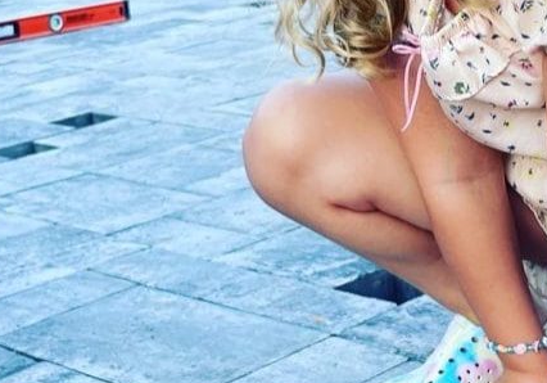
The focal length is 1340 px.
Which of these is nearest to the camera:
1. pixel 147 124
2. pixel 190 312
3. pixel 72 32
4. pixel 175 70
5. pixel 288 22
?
pixel 288 22

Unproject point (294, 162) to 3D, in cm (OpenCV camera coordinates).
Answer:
(3, -4, 202)

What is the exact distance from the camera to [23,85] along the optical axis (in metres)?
5.13

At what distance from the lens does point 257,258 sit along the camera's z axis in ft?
9.40

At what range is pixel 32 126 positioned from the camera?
14.4 ft

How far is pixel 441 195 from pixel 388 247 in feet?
0.78

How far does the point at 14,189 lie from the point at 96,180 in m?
0.22

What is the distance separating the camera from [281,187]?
6.77 feet

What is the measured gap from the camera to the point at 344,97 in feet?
6.64

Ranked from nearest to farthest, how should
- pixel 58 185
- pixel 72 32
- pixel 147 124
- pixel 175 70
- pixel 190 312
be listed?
pixel 190 312, pixel 58 185, pixel 147 124, pixel 175 70, pixel 72 32

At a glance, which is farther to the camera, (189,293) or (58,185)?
(58,185)

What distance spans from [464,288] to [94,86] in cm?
326

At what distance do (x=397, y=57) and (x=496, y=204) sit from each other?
25 cm

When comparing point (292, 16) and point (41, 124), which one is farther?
point (41, 124)

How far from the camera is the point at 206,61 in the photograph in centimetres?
529

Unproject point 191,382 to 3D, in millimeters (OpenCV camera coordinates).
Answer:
(-134, 312, 2235)

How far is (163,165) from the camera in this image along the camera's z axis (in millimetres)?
3711

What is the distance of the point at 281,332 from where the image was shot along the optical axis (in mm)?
2415

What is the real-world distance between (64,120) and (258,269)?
182 centimetres

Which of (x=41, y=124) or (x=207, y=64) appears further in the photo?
(x=207, y=64)

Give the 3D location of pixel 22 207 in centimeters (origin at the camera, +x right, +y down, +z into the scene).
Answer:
(-63, 4, 342)

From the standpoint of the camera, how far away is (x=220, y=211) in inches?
127

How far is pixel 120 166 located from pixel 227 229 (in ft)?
2.45
